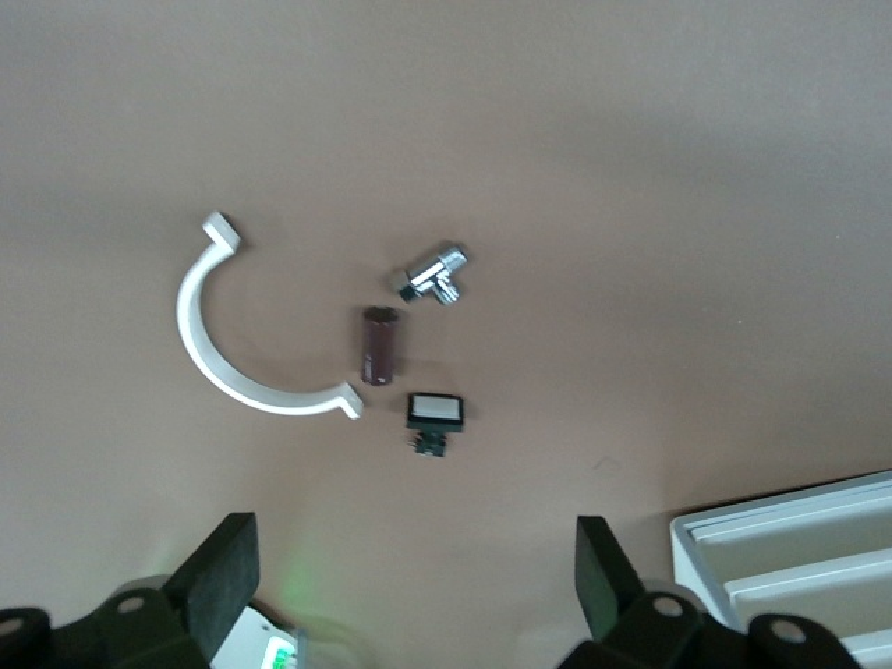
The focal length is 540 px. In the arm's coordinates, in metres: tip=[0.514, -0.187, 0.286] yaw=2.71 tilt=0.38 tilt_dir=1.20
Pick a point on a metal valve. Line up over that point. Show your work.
Metal valve: at (434, 273)
Spot straight below the gripper: (425, 253)
Offset right in the image ≈ 0.006 m
Offset up in the image ≈ -0.011 m
Image right, in the arm's axes = (cos(yaw), sin(yaw)) = (cos(2.71), sin(2.71)) = (-0.908, 0.418)
Image up, in the arm's axes = (-sin(yaw), cos(yaw)) = (-0.418, -0.908)
Move = offset right × image right + offset up × image up = 0.006 × (-0.908, 0.418) + (-0.011) × (-0.418, -0.908) = (-0.001, 0.012) m
New position = tip + move = (0.514, -0.187) + (-0.001, 0.012) = (0.513, -0.175) m
Distance to move = √((-0.001)² + 0.012²) = 0.012 m
Lined up to begin with (within 0.02 m)? 0.012 < 0.02, so yes
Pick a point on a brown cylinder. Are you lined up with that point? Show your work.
Brown cylinder: at (379, 346)
Spot straight below the gripper: (425, 253)
Offset right in the image ≈ -0.039 m
Offset up in the image ≈ -0.070 m
Image right, in the arm's axes = (cos(yaw), sin(yaw)) = (cos(2.71), sin(2.71)) = (-0.908, 0.418)
Image up, in the arm's axes = (-sin(yaw), cos(yaw)) = (-0.418, -0.908)
Move = offset right × image right + offset up × image up = -0.039 × (-0.908, 0.418) + (-0.070) × (-0.418, -0.908) = (0.065, 0.047) m
New position = tip + move = (0.514, -0.187) + (0.065, 0.047) = (0.579, -0.140) m
Distance to move = √(0.065² + 0.047²) = 0.080 m
Lined up (within 0.02 m)? 0.080 ≥ 0.02, so no
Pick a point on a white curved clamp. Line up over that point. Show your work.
White curved clamp: at (219, 372)
Spot straight below the gripper: (425, 253)
Offset right in the image ≈ -0.178 m
Offset up in the image ≈ -0.095 m
Image right, in the arm's axes = (cos(yaw), sin(yaw)) = (cos(2.71), sin(2.71)) = (-0.908, 0.418)
Image up, in the arm's axes = (-sin(yaw), cos(yaw)) = (-0.418, -0.908)
Move = offset right × image right + offset up × image up = -0.178 × (-0.908, 0.418) + (-0.095) × (-0.418, -0.908) = (0.201, 0.012) m
New position = tip + move = (0.514, -0.187) + (0.201, 0.012) = (0.715, -0.175) m
Distance to move = √(0.201² + 0.012²) = 0.201 m
Lined up to begin with (within 0.02 m)? 0.201 ≥ 0.02, so no
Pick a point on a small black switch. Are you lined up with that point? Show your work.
Small black switch: at (434, 414)
Spot straight below the gripper: (425, 253)
Offset right in the image ≈ 0.002 m
Offset up in the image ≈ -0.138 m
Image right, in the arm's axes = (cos(yaw), sin(yaw)) = (cos(2.71), sin(2.71)) = (-0.908, 0.418)
Image up, in the arm's axes = (-sin(yaw), cos(yaw)) = (-0.418, -0.908)
Move = offset right × image right + offset up × image up = 0.002 × (-0.908, 0.418) + (-0.138) × (-0.418, -0.908) = (0.056, 0.126) m
New position = tip + move = (0.514, -0.187) + (0.056, 0.126) = (0.570, -0.061) m
Distance to move = √(0.056² + 0.126²) = 0.138 m
Lined up (within 0.02 m)? 0.138 ≥ 0.02, so no
